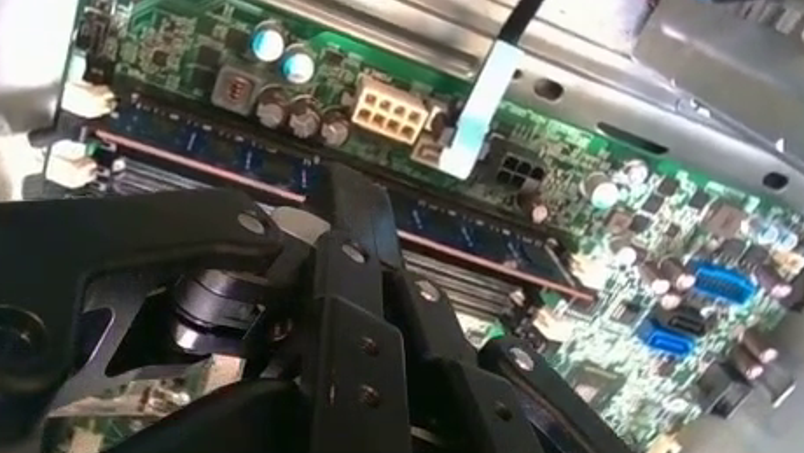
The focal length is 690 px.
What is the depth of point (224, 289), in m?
0.107
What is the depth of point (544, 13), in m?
0.196
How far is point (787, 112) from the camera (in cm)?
13.7
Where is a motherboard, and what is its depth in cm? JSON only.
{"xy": [651, 275], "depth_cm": 21.6}
